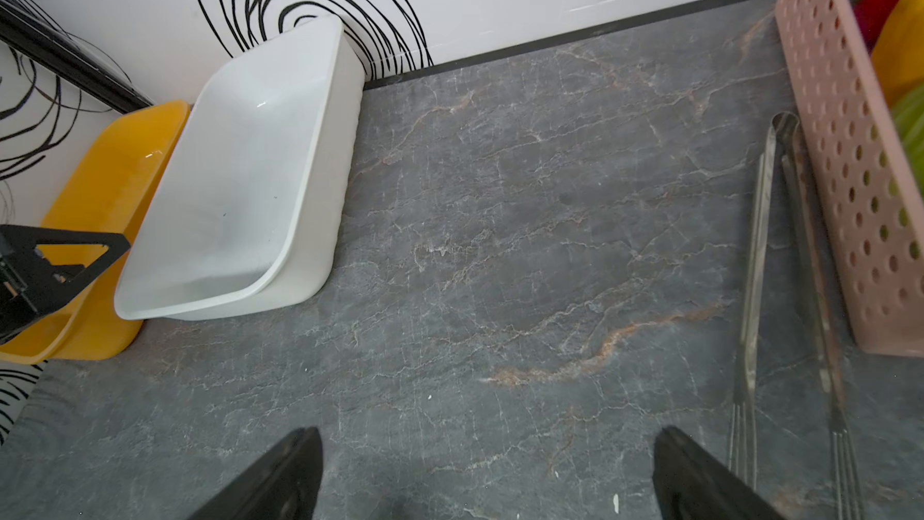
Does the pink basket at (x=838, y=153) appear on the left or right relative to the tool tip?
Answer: Right.
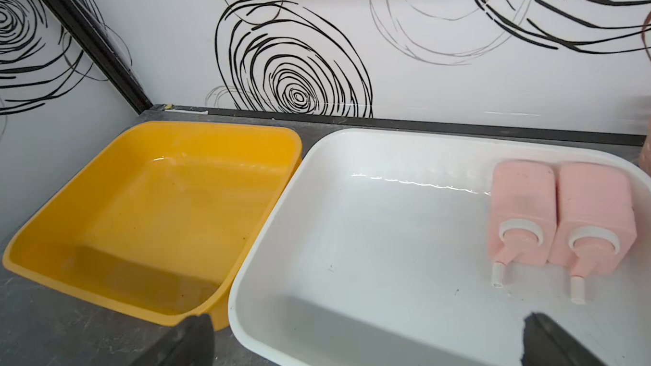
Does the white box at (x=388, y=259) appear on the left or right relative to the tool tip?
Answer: Right.
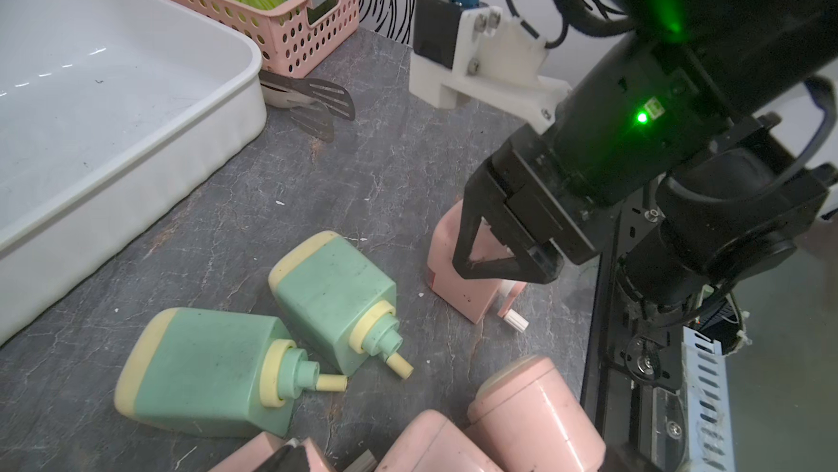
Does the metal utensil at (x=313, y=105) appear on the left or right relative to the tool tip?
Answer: Left.
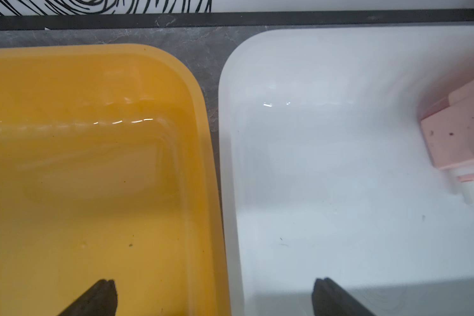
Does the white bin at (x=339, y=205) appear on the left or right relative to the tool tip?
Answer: Right.
